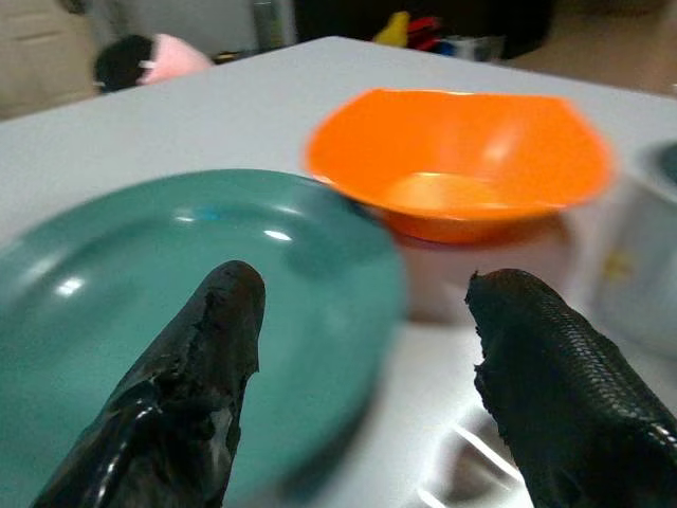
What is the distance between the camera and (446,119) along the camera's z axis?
1.040ft

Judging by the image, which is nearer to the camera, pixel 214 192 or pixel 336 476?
pixel 336 476

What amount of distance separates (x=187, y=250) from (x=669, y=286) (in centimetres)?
24.2

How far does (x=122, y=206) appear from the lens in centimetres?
26.5

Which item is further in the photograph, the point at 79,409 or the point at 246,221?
the point at 246,221

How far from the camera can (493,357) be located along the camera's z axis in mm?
88

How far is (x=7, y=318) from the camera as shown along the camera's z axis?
21.0cm

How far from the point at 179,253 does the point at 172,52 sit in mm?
796

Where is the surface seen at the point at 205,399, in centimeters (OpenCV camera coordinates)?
(-2.0, 2.3, 6.5)

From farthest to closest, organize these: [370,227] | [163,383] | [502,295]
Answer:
[370,227] > [502,295] > [163,383]

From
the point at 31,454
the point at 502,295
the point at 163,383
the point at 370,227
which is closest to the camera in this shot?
the point at 163,383

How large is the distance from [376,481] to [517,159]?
22.9cm

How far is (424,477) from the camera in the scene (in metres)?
0.162

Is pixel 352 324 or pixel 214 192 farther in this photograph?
pixel 214 192

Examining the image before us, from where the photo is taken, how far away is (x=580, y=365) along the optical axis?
0.209ft

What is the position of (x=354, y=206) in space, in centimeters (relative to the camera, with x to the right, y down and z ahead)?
(0.9, -2.5, 24.8)

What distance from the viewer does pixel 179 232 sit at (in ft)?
0.870

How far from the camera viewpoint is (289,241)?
25.3cm

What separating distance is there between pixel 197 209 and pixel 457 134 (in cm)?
19.4

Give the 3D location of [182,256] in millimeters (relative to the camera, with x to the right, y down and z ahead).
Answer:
(-94, 4, 253)

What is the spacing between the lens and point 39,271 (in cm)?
23.3

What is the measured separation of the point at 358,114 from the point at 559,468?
282 mm

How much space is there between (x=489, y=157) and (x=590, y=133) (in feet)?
0.226
